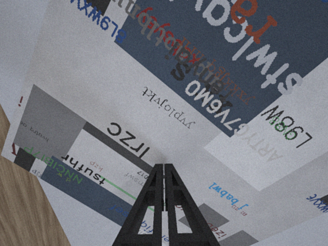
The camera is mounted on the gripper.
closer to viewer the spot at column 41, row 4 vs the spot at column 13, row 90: spot at column 41, row 4
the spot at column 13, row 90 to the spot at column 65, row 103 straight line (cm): 3
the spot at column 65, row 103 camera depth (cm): 10
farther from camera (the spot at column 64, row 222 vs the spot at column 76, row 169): spot at column 64, row 222
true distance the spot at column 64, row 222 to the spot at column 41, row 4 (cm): 18
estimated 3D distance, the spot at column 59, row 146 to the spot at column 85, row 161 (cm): 2
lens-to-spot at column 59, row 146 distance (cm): 11
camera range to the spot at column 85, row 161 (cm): 12
